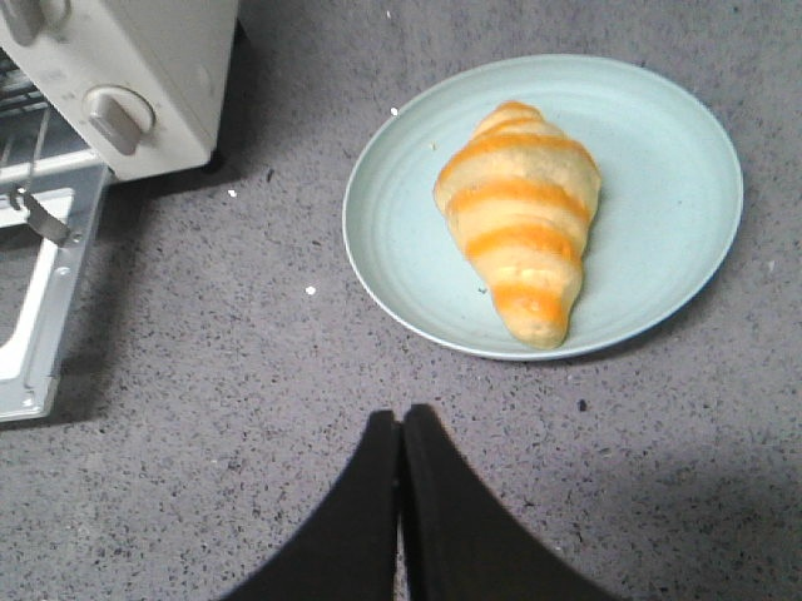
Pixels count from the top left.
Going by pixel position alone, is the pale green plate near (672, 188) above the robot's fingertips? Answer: Yes.
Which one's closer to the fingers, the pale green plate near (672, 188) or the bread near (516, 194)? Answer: The bread is the nearer one.
